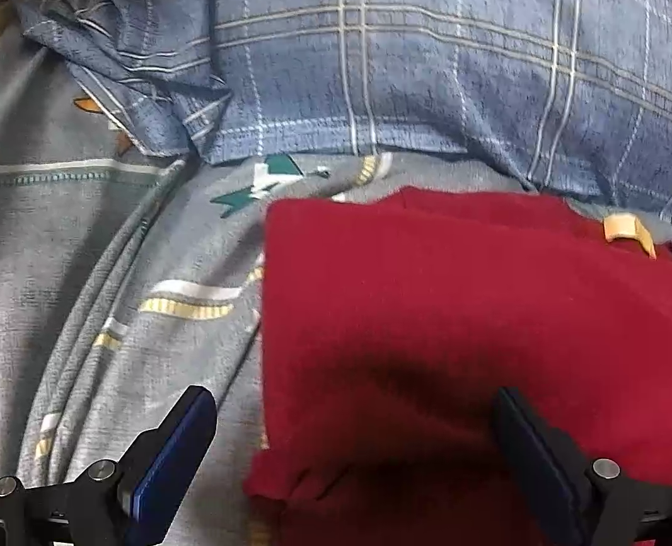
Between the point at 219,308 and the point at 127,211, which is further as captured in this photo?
the point at 127,211

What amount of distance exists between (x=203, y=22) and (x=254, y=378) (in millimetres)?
249

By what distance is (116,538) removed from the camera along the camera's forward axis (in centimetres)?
5.1

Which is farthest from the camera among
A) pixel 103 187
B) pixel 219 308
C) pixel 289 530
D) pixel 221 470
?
pixel 103 187

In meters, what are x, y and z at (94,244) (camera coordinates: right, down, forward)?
(-0.144, -0.017, 0.205)

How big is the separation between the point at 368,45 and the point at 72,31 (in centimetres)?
23.1

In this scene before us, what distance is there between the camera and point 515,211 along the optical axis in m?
0.224

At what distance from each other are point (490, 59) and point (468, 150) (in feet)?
0.234

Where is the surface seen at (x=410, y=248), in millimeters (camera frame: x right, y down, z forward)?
(32, -11, 169)

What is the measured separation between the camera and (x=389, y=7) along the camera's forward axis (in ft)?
0.744

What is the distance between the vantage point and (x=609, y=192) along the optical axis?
0.267 metres

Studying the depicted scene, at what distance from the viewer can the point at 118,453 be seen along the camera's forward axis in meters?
0.136

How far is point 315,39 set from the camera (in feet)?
0.808

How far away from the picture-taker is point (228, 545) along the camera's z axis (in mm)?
117

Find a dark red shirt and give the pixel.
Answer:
[505,331]

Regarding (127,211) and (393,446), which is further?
(127,211)

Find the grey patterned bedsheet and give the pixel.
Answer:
(0,262)

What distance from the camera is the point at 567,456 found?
75mm

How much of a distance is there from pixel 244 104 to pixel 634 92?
306mm

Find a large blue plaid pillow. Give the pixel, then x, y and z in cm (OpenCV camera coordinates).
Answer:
[473, 10], at (9.3, -18.1, 21.7)
